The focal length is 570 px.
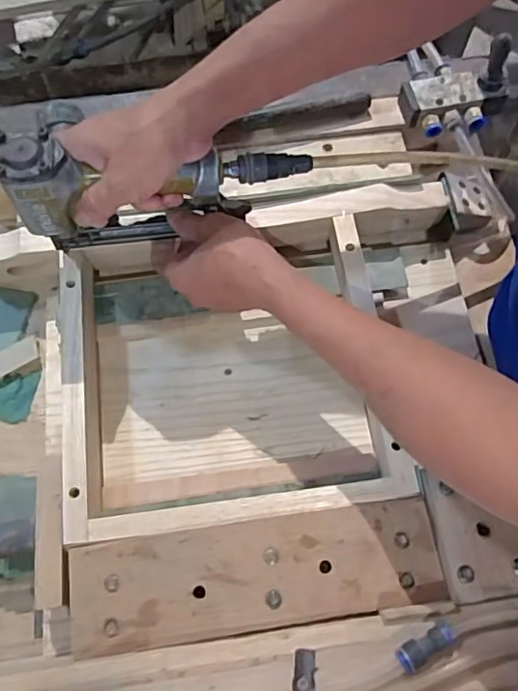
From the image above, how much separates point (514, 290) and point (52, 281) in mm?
455

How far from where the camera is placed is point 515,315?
1.415 ft

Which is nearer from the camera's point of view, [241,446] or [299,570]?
[299,570]

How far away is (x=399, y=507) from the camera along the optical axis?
0.466 metres

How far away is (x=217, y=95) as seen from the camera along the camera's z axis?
0.400m

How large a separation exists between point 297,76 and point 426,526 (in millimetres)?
361

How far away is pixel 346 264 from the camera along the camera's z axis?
1.776ft

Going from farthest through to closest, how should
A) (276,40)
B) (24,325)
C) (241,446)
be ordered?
1. (24,325)
2. (241,446)
3. (276,40)

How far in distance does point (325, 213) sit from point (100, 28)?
1.907 ft

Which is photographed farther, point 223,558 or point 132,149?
point 223,558

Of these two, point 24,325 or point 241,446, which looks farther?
point 24,325

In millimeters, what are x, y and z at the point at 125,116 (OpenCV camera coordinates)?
(-99, -170, 410)

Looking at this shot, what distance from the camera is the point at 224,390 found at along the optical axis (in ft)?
1.830

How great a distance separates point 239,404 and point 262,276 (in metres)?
0.162

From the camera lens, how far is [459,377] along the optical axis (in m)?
0.367

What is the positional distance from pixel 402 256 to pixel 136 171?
31.5cm

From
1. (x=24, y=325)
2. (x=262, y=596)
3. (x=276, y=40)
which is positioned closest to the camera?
(x=276, y=40)

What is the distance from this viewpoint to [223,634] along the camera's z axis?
0.434m

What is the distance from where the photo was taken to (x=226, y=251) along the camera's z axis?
446 mm

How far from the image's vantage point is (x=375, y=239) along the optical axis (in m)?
0.625

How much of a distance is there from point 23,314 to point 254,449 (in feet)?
0.943

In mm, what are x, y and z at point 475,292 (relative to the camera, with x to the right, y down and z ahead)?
(235, -59, 609)

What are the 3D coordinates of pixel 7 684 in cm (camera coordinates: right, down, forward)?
(-17.9, 24.0, 41.7)
